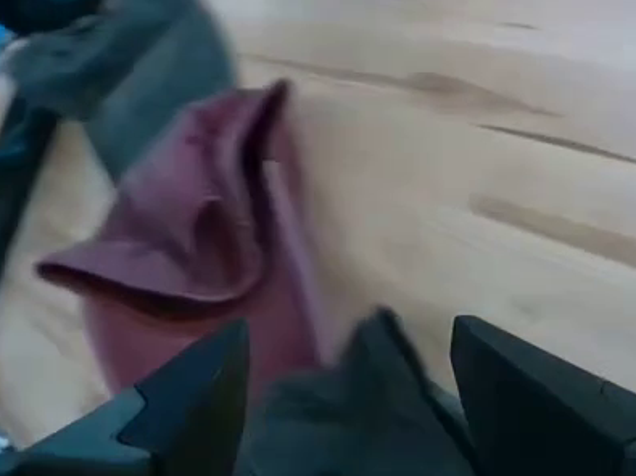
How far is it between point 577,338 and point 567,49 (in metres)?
0.141

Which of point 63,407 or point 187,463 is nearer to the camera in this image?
point 187,463

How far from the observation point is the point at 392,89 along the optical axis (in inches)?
12.22

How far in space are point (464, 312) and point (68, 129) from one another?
40.5 centimetres

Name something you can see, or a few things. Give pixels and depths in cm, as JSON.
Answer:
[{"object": "dark hat", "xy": [346, 436], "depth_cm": 25.6}]

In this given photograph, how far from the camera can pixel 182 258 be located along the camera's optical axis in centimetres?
31.8

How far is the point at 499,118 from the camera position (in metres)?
0.273

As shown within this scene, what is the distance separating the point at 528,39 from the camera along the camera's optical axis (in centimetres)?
27.3

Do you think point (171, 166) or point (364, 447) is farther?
point (171, 166)

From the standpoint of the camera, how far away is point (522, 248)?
25.3 cm

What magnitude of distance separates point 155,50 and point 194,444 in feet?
1.268

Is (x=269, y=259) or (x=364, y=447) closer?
(x=364, y=447)

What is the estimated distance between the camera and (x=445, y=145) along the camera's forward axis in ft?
0.935

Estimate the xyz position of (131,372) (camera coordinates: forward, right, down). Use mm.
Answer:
(327, -118, 85)

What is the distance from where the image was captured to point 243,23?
0.390 m

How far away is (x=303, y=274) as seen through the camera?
0.295 m

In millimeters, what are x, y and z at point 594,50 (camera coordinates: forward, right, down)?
(255, 133, -90)

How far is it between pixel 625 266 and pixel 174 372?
21.7cm
